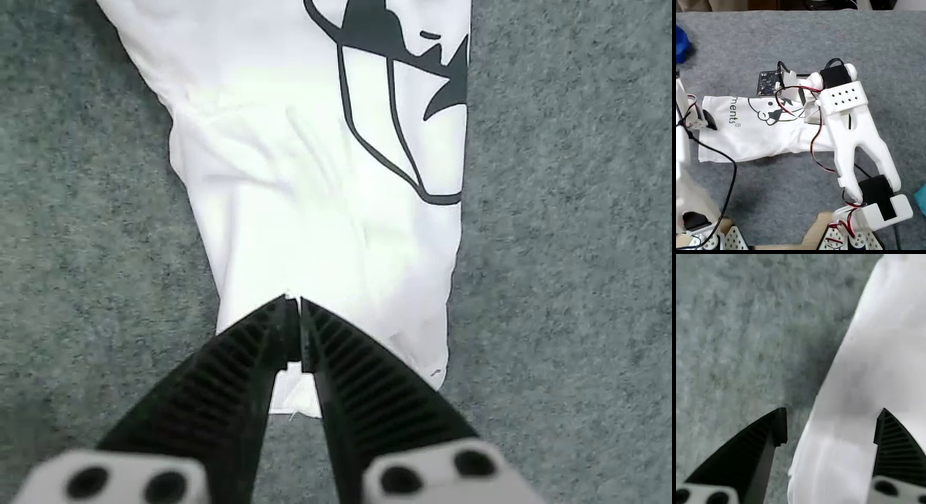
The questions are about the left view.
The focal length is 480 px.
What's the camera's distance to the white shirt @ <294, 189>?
20.5 cm
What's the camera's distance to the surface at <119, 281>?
22.3 cm
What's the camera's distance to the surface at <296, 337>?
12.6 cm
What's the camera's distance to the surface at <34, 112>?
19.3 cm
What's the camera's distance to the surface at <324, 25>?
19.2 cm
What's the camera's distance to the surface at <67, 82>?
19.1 cm
